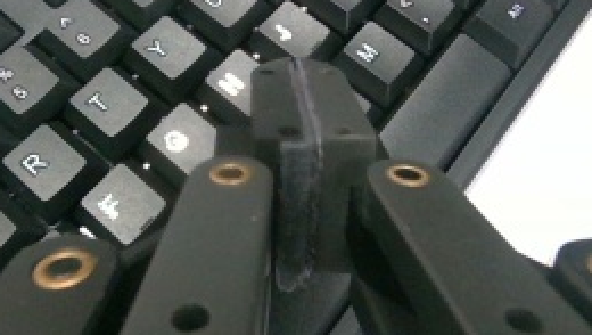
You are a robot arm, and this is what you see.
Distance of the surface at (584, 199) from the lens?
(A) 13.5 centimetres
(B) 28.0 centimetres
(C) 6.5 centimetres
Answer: A
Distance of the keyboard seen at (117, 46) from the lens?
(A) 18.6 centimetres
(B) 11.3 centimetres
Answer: B
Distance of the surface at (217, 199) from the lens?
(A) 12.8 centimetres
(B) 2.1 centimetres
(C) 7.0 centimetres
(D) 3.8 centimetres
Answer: C
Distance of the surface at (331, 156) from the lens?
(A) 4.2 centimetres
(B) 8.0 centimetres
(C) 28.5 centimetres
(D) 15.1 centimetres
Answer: B
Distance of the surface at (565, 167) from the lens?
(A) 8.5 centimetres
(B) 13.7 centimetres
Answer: B
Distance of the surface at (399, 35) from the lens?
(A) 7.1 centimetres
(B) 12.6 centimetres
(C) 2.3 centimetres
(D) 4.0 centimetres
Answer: B
